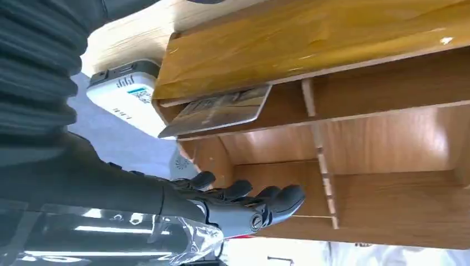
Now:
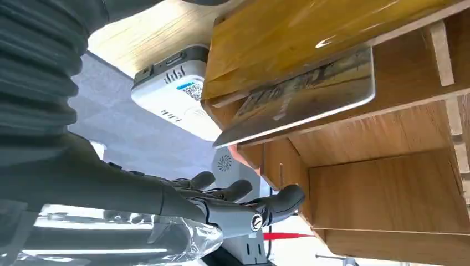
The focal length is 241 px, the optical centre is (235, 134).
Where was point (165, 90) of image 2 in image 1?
[117, 92]
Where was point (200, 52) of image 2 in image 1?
[148, 67]
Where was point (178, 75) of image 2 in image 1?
[128, 82]
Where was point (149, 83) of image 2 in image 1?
[104, 85]
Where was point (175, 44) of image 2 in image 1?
[129, 56]
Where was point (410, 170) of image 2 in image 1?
[303, 172]
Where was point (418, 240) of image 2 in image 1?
[306, 224]
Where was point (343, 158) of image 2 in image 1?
[260, 160]
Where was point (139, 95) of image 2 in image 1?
[94, 93]
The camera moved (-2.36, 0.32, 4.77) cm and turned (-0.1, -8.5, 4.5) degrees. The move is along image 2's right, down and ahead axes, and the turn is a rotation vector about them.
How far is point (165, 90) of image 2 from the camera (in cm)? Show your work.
In image 1: (117, 92)
Lens distortion: small
With the camera's turn undone = (117, 92) rotated by (0.1, 8.5, -4.5) degrees = (156, 102)
Disparity in y = 102 - 90 = 12 px
Pixels from centre = 102 - 134 = -32 px
Depth = (focal length · move down - pixels from centre · move ahead) / disparity = (241 · 0.32 - (-32) · 4.77) / 12 = (77.12 - (-152.64)) / 12 = 229.76 / 12 = 19.1 cm
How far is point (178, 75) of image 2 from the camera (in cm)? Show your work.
In image 1: (128, 82)
Lens distortion: small
With the camera's turn undone = (128, 82) rotated by (0.1, 8.5, -4.5) degrees = (165, 91)
Disparity in y = 91 - 75 = 16 px
Pixels from centre = 91 - 134 = -43 px
Depth = (focal length · move down - pixels from centre · move ahead) / disparity = (241 · 0.32 - (-43) · 4.77) / 16 = (77.12 - (-205.11)) / 16 = 282.23 / 16 = 17.6 cm
